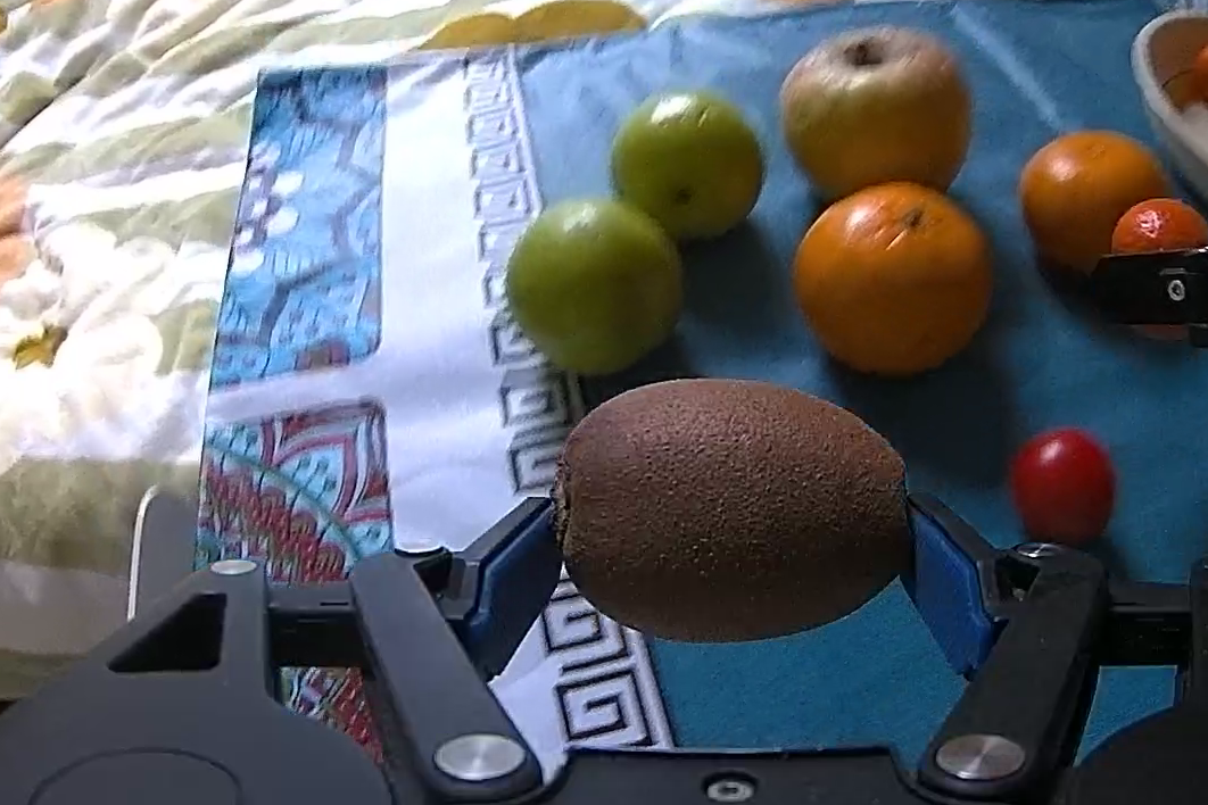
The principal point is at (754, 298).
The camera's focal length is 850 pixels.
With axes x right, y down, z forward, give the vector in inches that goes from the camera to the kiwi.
(0.0, 1.1, 5.1)

